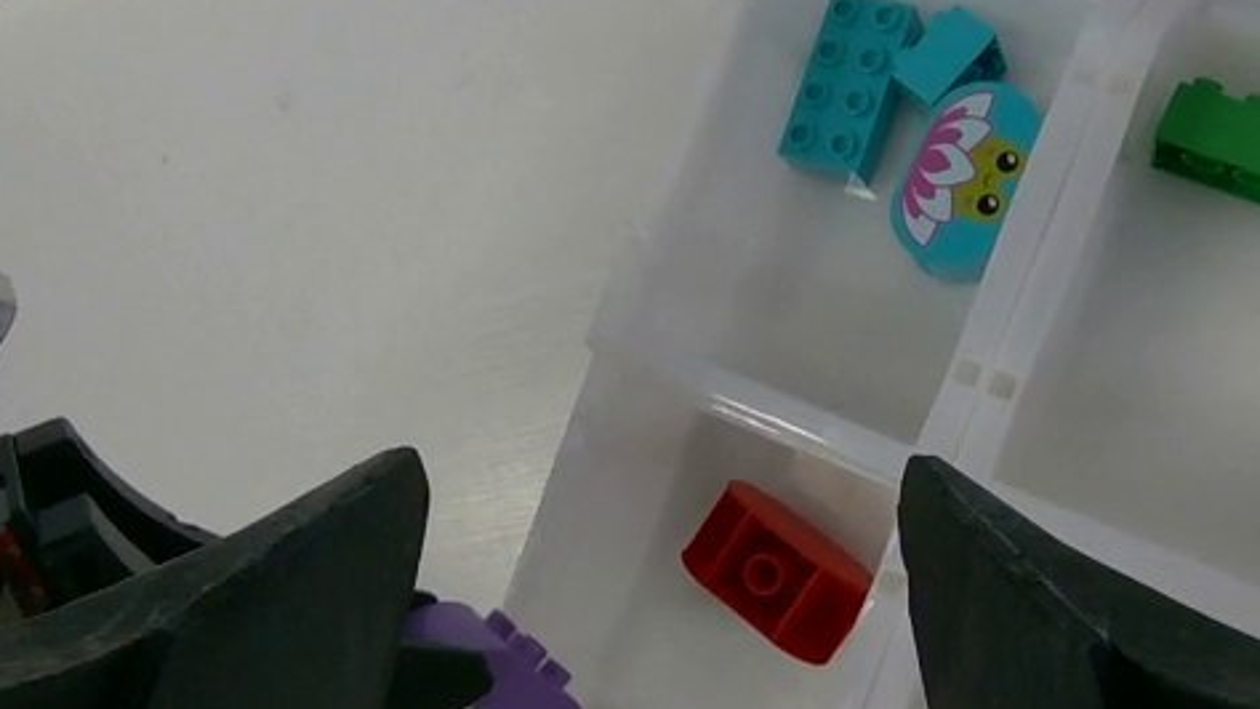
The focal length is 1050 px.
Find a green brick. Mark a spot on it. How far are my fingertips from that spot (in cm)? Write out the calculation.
Where the fingertips would meet: pixel (658, 476), depth ~ 14.9 cm
Green brick: pixel (1234, 147), depth ~ 30.9 cm
Forward = object depth - fingertip depth = 30.9 - 14.9 = 16.0 cm
Right of the fingertips ~ 16.6 cm
Down from the fingertips ~ -7.7 cm
Straight-line distance = sqrt(forward**2 + right**2 + down**2) = sqrt(16.0**2 + 16.6**2 + (-7.7)**2) = 24.3 cm
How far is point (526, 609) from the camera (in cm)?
34.2
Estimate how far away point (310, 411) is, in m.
0.475
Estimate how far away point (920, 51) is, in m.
0.350
